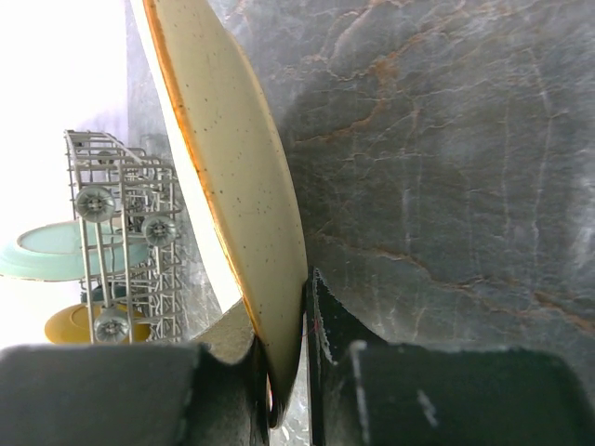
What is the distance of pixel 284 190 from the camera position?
0.125 metres

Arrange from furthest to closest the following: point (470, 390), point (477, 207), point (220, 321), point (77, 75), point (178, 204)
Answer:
1. point (77, 75)
2. point (178, 204)
3. point (477, 207)
4. point (220, 321)
5. point (470, 390)

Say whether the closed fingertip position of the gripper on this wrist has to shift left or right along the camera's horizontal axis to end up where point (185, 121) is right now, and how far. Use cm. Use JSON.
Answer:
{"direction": "left", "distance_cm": 2.1}

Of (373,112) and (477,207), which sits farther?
(373,112)

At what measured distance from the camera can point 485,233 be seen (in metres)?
0.109

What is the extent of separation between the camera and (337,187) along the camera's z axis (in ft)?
0.545

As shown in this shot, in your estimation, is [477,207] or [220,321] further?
[477,207]

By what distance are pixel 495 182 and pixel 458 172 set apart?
1.2 centimetres

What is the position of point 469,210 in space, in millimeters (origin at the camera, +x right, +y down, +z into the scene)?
(54, -4, 113)

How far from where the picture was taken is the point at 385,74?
0.449 feet

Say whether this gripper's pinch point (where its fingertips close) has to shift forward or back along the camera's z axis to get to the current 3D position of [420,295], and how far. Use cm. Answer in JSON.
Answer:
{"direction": "back", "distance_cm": 1.8}

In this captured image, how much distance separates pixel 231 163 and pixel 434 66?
78 millimetres

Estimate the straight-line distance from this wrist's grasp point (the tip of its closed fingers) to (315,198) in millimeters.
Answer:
48

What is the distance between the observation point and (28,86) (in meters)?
0.625

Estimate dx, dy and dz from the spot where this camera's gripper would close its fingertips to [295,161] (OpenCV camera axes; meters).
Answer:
(0.002, -0.054, 0.045)

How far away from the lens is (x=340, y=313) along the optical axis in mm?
94

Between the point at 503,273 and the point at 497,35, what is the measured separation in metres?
0.068

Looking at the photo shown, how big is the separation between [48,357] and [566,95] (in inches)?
4.49

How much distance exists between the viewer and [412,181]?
0.130 metres

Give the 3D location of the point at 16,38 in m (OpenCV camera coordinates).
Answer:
(-0.465, -0.308, 0.599)

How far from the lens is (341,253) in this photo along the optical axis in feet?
0.549

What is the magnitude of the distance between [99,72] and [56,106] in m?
0.099

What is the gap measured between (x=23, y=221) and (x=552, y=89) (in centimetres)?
83.4

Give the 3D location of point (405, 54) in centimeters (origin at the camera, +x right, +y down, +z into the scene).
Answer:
(3.9, -6.0, 12.8)

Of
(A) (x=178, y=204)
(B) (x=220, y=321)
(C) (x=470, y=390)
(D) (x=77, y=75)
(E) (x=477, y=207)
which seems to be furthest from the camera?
(D) (x=77, y=75)

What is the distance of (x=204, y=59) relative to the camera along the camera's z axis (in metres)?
0.090

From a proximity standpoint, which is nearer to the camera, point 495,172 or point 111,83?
point 495,172
